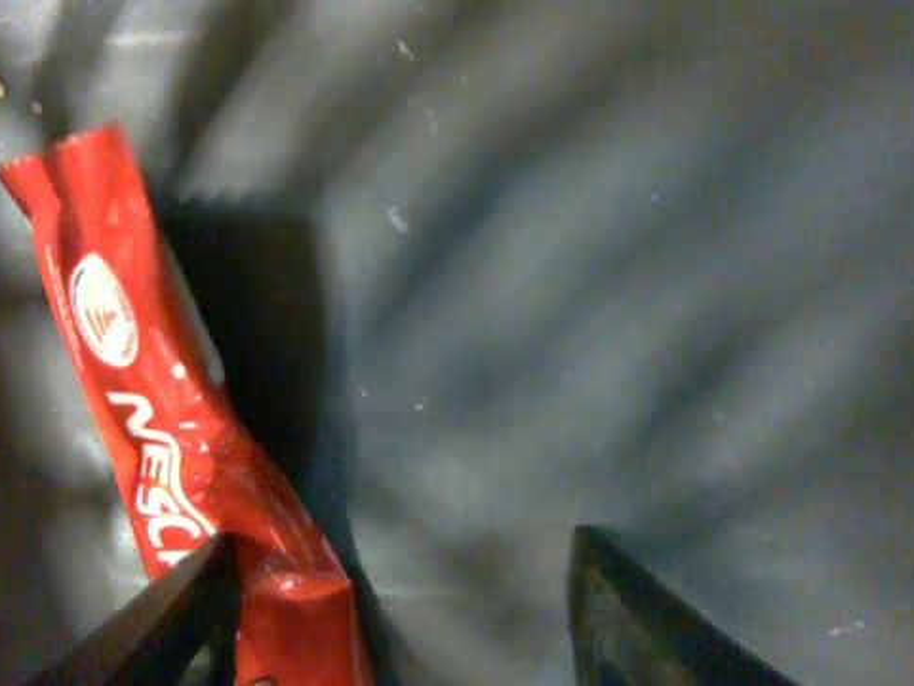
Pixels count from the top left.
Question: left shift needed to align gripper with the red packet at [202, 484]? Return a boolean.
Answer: True

